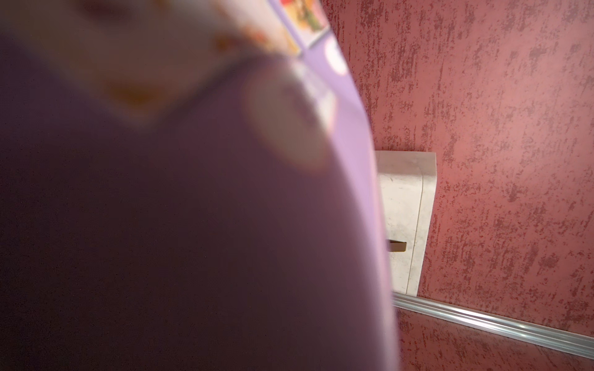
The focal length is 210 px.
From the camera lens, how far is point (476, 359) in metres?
0.531

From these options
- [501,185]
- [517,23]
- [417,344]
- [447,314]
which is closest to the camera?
[517,23]

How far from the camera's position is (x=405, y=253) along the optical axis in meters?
0.430

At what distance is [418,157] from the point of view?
18.72 inches

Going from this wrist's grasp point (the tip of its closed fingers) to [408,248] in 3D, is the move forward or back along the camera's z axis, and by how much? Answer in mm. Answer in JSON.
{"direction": "forward", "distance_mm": 328}

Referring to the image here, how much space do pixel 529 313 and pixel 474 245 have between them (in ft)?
0.751

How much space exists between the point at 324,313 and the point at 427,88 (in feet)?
1.970

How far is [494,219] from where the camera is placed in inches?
20.86

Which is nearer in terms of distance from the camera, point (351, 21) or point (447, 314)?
point (351, 21)

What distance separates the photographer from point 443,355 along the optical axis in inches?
21.36

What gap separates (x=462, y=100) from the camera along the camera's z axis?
1.583ft

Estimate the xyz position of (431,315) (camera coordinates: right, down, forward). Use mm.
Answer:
(426, 385, 643)

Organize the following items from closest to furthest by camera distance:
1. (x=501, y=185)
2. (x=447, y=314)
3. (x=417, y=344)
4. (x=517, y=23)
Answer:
(x=517, y=23) → (x=501, y=185) → (x=417, y=344) → (x=447, y=314)

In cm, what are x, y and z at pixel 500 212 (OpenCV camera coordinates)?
(51.9, 7.3, 52.2)

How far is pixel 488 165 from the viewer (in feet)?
1.641

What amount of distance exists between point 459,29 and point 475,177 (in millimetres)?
319

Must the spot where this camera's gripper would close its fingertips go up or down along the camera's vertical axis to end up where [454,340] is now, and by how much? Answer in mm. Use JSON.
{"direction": "down", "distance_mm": 359}

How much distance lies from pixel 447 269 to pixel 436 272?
3.0 centimetres

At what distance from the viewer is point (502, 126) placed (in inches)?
18.48

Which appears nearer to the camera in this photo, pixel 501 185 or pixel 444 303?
pixel 501 185

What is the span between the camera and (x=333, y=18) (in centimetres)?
53.2

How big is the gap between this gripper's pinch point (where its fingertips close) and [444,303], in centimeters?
78.5

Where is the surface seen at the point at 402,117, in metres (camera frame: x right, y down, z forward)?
(0.284, -0.154, 0.539)

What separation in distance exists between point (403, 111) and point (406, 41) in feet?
0.486

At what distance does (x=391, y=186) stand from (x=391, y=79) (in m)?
0.285

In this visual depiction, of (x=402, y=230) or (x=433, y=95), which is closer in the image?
(x=402, y=230)

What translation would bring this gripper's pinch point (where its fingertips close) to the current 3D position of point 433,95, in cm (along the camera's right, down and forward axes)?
(33.6, -24.3, 40.5)
